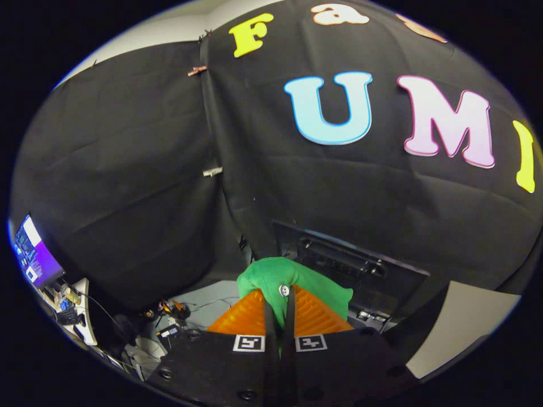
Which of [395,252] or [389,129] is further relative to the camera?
[395,252]

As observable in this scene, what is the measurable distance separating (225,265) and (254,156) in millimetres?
911

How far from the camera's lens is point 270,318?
8.6cm

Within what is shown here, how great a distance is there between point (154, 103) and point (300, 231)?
0.979 m

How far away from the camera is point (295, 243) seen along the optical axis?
44.2cm

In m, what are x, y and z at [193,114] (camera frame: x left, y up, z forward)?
(0.428, 0.553, 0.828)

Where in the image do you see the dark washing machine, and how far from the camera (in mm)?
(350, 265), 320 mm

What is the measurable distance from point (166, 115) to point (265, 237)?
103.9cm

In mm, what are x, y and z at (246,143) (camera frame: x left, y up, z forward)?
(126, 345, 886)

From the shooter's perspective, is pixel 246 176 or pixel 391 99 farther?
pixel 246 176

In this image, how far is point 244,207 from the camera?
109.8cm

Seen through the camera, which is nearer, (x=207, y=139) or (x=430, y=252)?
(x=430, y=252)

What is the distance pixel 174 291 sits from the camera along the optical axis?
3.367 ft

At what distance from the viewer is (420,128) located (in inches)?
15.44

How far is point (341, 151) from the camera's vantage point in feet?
2.047

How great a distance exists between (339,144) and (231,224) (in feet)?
2.772

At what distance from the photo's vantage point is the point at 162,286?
3.118ft

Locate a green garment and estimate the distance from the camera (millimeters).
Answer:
(277,274), 133 millimeters

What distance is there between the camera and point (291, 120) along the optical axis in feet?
2.233
